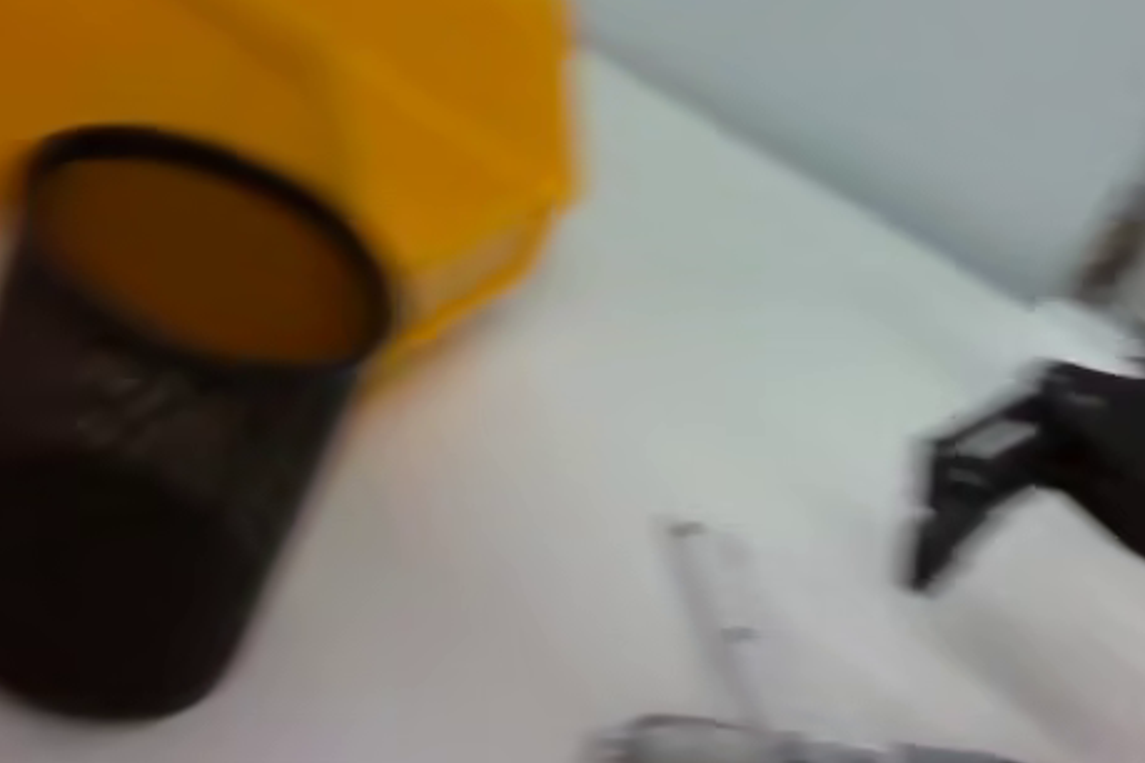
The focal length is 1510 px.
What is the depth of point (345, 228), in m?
0.357
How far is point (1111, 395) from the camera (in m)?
0.371
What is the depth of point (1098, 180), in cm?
78.3
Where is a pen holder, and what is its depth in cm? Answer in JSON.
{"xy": [145, 417], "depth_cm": 29.3}
